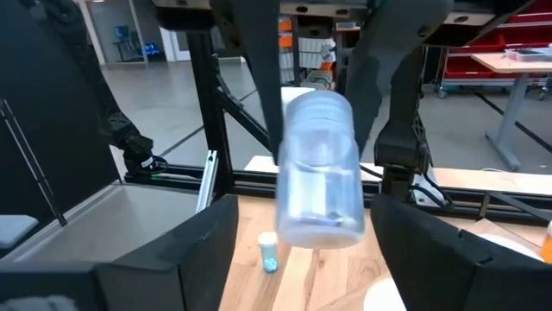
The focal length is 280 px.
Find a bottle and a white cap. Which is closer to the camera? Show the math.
Bottle: at (319, 185), depth: about 10.1 cm
White cap: at (267, 240), depth: about 39.8 cm
Depths: 10.1 < 39.8
Answer: bottle
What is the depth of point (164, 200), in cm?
208.9
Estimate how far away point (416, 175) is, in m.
0.55
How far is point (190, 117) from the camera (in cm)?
358.4
